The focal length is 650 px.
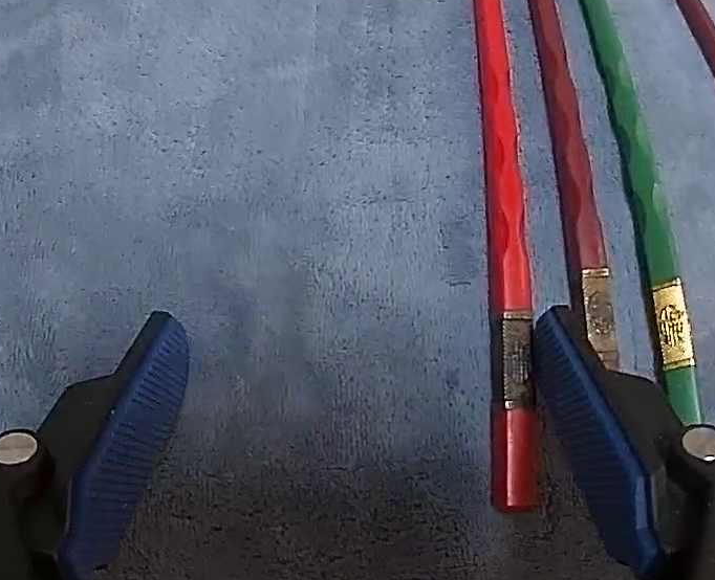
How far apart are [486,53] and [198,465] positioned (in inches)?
4.45

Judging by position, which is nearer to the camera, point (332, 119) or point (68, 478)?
point (68, 478)

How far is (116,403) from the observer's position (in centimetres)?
9.0

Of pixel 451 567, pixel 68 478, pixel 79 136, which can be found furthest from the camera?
pixel 79 136

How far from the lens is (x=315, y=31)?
148mm

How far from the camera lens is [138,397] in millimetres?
96

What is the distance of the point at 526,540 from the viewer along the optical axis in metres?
0.116

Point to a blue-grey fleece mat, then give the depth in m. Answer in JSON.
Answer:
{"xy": [61, 52], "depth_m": 0.141}

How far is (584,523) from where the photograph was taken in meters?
0.118

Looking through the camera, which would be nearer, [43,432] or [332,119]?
[43,432]

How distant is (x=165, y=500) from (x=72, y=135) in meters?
0.083

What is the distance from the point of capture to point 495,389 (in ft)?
0.410

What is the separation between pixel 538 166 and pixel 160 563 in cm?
11.6

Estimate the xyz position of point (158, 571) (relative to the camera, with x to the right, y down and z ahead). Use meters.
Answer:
(-0.036, 0.055, 0.110)

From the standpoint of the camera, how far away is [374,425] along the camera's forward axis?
12.2 cm

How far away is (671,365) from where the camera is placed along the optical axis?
12.5 cm

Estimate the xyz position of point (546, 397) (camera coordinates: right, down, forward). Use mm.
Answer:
(34, 21, 115)

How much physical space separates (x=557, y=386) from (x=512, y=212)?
0.042 m
